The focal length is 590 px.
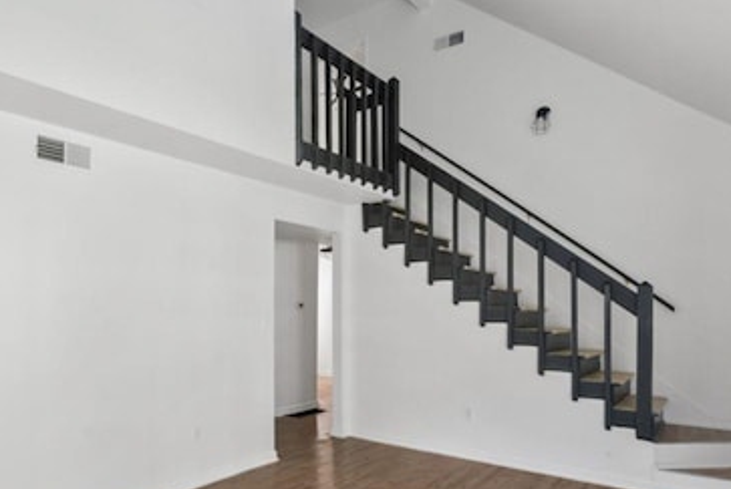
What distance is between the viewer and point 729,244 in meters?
5.78

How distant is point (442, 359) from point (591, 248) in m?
1.89

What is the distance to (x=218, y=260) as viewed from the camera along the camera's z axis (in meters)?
4.79

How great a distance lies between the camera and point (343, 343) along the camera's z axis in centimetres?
632

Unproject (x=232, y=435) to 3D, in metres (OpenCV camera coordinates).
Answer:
(-1.13, 1.62, 4.78)

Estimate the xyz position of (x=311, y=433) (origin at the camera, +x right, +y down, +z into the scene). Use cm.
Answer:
(-62, 211, 641)

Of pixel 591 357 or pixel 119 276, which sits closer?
pixel 119 276

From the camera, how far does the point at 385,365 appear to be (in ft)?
20.1

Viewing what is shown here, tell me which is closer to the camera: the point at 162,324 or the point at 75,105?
the point at 75,105

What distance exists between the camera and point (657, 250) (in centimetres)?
605

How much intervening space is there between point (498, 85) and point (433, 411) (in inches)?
144

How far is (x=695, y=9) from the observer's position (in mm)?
3766

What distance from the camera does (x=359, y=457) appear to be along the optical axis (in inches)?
213

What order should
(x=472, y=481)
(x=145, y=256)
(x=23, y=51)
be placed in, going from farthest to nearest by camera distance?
(x=472, y=481)
(x=145, y=256)
(x=23, y=51)

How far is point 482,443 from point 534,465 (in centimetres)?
48

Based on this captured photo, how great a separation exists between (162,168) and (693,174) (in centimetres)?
472

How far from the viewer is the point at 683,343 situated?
19.2ft

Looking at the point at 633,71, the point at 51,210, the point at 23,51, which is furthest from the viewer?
the point at 633,71

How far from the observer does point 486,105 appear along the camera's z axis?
7077mm

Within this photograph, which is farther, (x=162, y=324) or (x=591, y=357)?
(x=591, y=357)

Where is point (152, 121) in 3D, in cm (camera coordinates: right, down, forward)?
(-135, -77, 362)

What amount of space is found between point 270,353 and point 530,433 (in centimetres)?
239

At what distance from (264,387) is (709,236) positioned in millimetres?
4198
